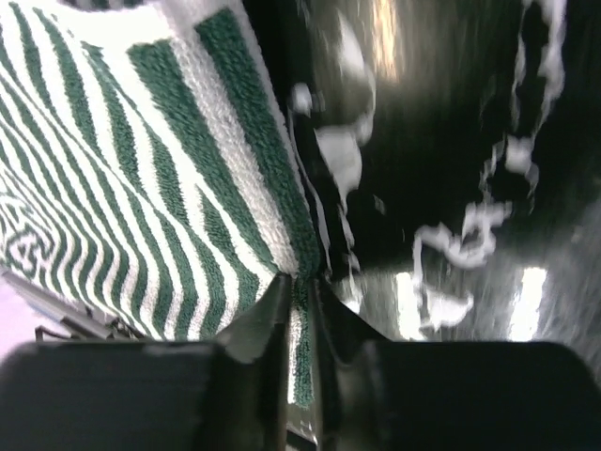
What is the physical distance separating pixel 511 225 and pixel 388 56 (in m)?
0.052

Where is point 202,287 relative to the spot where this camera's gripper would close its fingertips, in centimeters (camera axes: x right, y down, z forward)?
(-5.1, 1.0, 4.0)

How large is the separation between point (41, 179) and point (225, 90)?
16.2cm

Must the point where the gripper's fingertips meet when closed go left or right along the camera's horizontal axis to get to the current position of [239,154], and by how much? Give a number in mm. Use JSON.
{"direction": "left", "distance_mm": 18}

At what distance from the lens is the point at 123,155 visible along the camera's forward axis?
150 mm

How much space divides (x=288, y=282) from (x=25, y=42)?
13.4 cm

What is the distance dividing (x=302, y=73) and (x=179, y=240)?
10.5 cm

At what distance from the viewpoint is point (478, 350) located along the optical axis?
3.4 cm

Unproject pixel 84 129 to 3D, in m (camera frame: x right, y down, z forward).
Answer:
(-0.094, -0.043, 0.155)

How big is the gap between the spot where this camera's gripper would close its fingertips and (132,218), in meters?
0.092

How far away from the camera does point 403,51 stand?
0.081m

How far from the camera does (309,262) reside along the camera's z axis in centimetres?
13.7

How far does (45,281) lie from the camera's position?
276mm

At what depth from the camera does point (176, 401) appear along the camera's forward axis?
32mm

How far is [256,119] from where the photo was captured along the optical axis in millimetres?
107

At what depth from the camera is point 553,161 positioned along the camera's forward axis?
79 mm

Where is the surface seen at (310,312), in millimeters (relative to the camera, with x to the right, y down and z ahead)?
(2, 28, 122)

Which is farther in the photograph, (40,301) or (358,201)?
(40,301)

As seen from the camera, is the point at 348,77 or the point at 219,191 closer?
the point at 348,77

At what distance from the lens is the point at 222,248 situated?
0.155 metres

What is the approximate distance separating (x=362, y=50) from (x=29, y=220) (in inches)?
10.44

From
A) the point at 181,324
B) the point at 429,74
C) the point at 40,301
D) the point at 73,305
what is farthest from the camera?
the point at 40,301

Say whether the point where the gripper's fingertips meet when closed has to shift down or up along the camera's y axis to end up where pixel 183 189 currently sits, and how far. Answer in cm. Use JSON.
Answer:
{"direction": "up", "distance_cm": 3.5}

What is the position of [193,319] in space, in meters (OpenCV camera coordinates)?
(-0.061, 0.050, 0.202)

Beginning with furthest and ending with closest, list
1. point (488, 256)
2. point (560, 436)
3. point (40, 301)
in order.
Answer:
point (40, 301)
point (488, 256)
point (560, 436)

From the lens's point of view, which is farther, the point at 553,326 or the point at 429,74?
the point at 553,326

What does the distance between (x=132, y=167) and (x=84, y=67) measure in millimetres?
39
